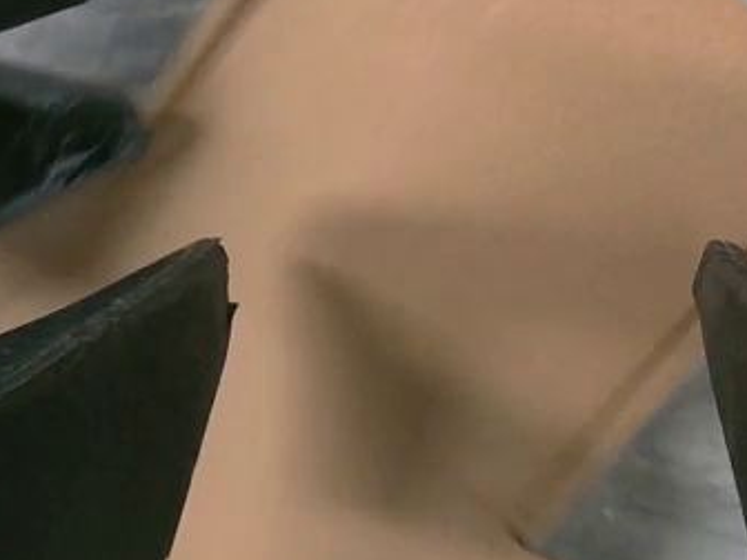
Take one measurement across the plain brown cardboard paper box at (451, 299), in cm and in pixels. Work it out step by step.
Physical span ≈ 11.4 cm
Edge pixels: (176, 64), (621, 443)
Apparent span = √((621 - 176)² + (443 - 64)²) = 585 px
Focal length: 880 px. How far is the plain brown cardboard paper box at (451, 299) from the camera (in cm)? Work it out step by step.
Depth = focal length · physical span / apparent span = 880 · 11.4 / 585 = 17.1 cm
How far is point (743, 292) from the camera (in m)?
0.124
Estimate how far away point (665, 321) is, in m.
0.158
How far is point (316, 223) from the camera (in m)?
0.170
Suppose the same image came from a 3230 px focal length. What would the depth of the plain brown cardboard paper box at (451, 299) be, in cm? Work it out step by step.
Depth = focal length · physical span / apparent span = 3230 · 11.4 / 585 = 62.9 cm
